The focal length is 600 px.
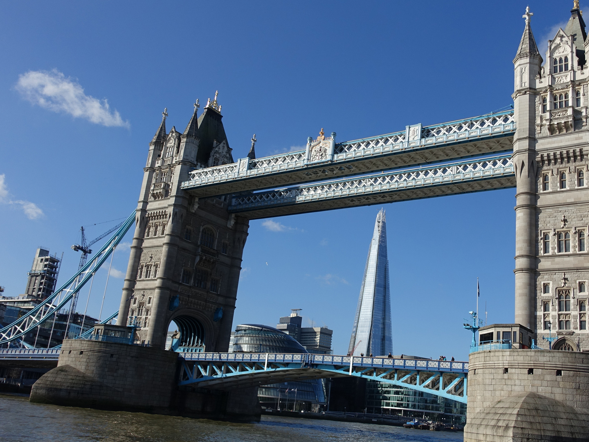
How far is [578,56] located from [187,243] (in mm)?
39387

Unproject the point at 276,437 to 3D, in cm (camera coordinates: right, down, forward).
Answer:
(-129, 1576, 4403)

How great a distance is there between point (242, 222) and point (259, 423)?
70.3 ft

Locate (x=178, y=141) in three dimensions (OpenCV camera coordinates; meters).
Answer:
(-12.41, -8.51, 65.36)

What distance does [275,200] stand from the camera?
61.0 m

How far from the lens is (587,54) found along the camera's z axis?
39816 mm

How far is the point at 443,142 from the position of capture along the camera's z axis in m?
46.2

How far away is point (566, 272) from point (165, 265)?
3707 cm

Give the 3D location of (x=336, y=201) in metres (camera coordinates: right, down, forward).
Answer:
(3.95, -1.83, 56.87)

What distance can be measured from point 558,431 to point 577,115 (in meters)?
21.2

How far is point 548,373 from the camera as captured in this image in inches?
1212

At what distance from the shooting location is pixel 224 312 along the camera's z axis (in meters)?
65.0

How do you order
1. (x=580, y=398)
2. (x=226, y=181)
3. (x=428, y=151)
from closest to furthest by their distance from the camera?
1. (x=580, y=398)
2. (x=428, y=151)
3. (x=226, y=181)

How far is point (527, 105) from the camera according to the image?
41.1 metres

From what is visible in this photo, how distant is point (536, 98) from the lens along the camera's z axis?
136 feet

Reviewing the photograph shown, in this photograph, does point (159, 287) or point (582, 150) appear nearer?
point (582, 150)

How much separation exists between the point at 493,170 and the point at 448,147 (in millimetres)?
3866

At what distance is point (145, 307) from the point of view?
60396 millimetres

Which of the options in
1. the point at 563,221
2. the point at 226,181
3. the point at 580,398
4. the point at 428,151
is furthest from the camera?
the point at 226,181

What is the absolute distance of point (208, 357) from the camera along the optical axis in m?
53.9

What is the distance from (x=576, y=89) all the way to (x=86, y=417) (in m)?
40.5

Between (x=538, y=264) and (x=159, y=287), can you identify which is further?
(x=159, y=287)

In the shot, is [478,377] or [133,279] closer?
[478,377]
